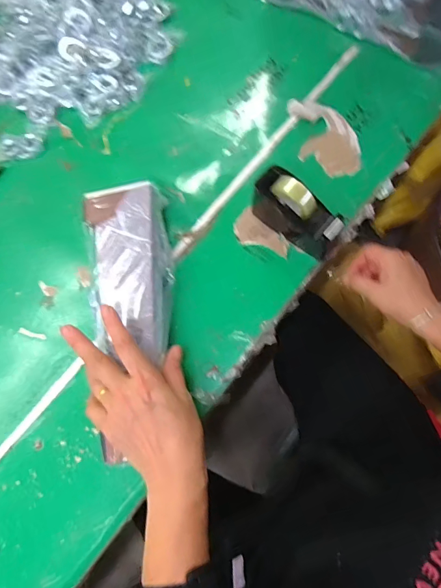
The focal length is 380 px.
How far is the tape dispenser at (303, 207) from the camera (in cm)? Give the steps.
Opposite edges: (255, 182), (334, 240)
Actual size ≈ 11.7 cm
Apparent size = √((334 - 255)² + (240 - 182)²) = 98 px
Depth = focal length · actual size / apparent size = 380 · 11.7 / 98 = 45.4 cm
